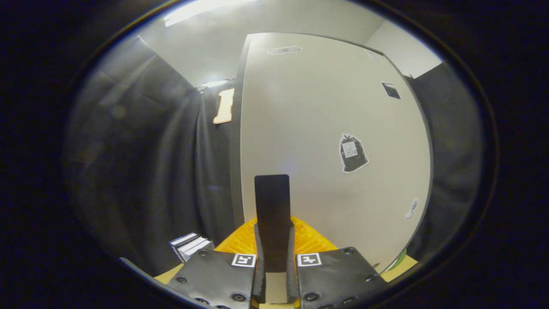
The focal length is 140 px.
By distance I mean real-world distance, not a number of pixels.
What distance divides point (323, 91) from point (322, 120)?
0.055m

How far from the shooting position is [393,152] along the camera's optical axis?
0.491ft

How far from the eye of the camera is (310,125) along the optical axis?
165 millimetres

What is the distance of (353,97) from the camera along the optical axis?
0.542 ft

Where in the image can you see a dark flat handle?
(272, 214)

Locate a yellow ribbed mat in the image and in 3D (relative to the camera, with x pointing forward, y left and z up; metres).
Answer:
(311, 240), at (0.090, -0.026, -0.071)

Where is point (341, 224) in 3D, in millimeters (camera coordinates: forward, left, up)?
(146, -79, -92)

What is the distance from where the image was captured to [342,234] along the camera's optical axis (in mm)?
143

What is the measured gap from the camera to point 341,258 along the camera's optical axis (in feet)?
0.182

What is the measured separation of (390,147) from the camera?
151mm

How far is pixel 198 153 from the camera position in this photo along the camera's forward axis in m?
0.813

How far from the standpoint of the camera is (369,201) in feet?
0.478

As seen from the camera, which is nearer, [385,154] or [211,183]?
[385,154]

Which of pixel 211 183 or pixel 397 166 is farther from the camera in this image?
pixel 211 183

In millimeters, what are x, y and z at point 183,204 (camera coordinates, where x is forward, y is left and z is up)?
(701, 596, -325)

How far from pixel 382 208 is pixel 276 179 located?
0.509ft

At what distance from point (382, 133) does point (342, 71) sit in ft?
0.451

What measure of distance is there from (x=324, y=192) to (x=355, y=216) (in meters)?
0.059

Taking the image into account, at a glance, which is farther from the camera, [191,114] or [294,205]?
[191,114]

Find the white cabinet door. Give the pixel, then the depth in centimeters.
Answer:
(326,128), 16.3 centimeters
